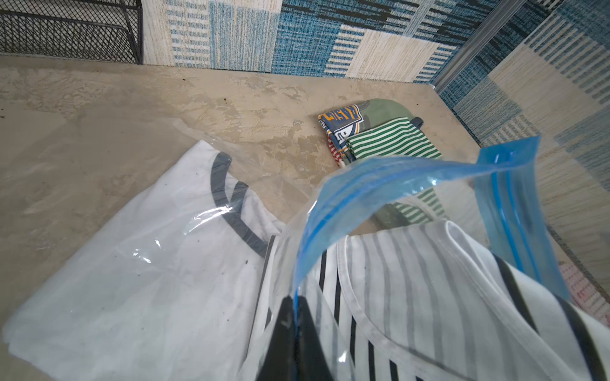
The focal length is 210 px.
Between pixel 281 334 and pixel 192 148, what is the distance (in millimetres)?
307

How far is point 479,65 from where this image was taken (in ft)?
1.925

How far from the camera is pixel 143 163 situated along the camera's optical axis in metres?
0.290

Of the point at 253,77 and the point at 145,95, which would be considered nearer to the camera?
the point at 145,95

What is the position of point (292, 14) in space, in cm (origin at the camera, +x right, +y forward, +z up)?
(-0.5, 40.9, 30.8)

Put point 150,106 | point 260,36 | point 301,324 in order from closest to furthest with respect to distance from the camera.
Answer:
point 301,324 → point 150,106 → point 260,36

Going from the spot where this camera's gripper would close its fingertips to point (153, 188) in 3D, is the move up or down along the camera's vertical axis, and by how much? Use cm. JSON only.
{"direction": "up", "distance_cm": 4.6}

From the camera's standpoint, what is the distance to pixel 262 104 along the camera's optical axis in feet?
1.364

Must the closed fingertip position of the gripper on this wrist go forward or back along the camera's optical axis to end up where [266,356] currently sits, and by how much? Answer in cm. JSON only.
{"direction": "back", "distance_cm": 3.0}

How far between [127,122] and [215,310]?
0.282m

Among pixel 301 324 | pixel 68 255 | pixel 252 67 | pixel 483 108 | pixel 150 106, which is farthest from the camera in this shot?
pixel 483 108

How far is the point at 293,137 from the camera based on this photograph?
1.292ft

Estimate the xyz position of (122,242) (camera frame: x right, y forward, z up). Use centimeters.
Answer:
(-19.1, 23.5, -6.0)

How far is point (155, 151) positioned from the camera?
0.303 m

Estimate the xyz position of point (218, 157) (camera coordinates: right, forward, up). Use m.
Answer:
(-0.118, 0.326, 0.039)

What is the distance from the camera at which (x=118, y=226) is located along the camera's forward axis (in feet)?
0.796

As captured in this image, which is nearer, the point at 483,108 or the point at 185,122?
the point at 185,122

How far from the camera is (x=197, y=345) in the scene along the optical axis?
206 millimetres

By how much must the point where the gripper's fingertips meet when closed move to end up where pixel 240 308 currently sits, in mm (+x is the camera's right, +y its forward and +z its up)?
(-59, 135, -75)

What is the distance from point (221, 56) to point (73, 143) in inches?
10.94

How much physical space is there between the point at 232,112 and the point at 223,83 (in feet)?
0.236

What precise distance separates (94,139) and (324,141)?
35.1cm

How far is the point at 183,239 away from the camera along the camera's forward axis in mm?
252

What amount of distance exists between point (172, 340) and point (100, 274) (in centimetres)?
9.6

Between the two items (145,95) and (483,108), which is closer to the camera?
(145,95)

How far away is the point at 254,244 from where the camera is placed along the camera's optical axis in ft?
0.890

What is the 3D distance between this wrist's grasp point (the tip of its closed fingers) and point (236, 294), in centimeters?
16.7
